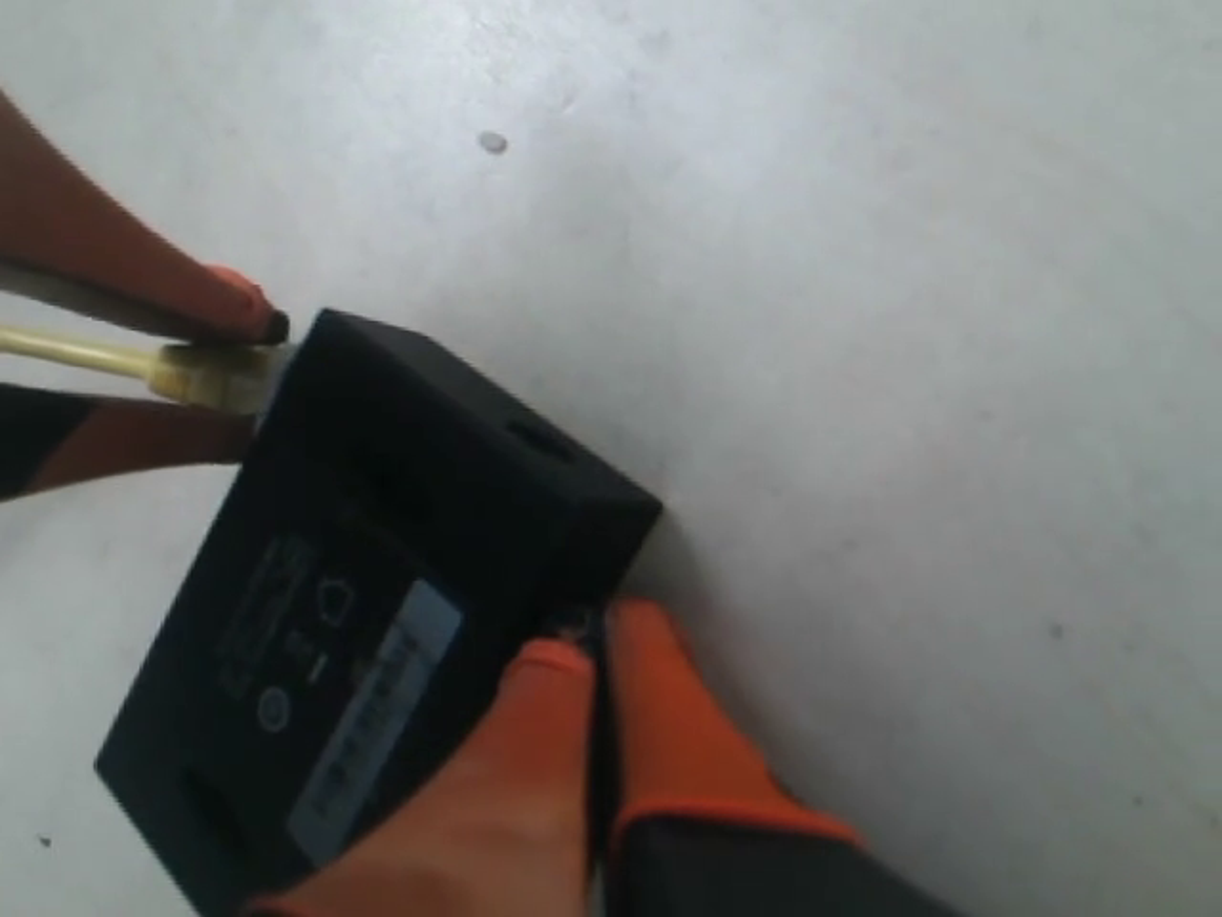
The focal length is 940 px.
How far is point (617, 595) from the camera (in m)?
0.13
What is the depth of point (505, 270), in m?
0.15
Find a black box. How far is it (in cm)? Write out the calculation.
Position in the image: (409, 516)
Edges: (171, 872), (507, 394)
Size in pixels = √((507 - 171)² + (872 - 394)²) = 584 px
True size ≈ 8.1 cm
Depth = focal length · true size / size in pixels = 940 · 8.1 / 584 = 13.0 cm
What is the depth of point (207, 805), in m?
0.13
